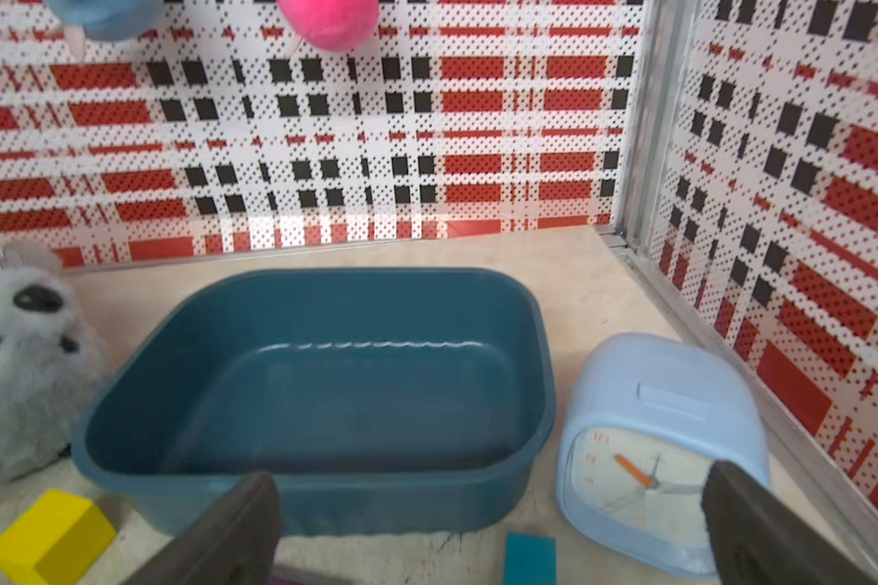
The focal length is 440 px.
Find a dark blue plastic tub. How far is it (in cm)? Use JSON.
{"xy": [362, 382], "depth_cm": 32.2}
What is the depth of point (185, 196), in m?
0.497
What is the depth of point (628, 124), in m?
0.537
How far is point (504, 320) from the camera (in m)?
0.335
